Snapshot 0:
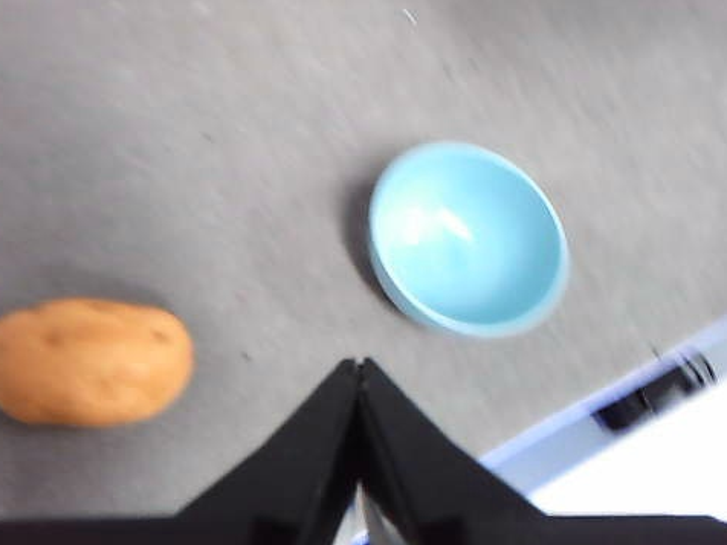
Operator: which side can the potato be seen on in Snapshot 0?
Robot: Left.
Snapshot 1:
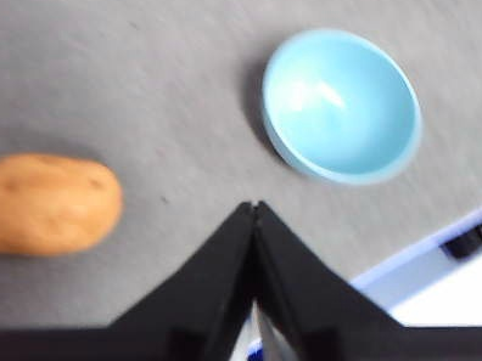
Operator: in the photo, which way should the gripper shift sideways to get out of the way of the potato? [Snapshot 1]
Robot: Right.
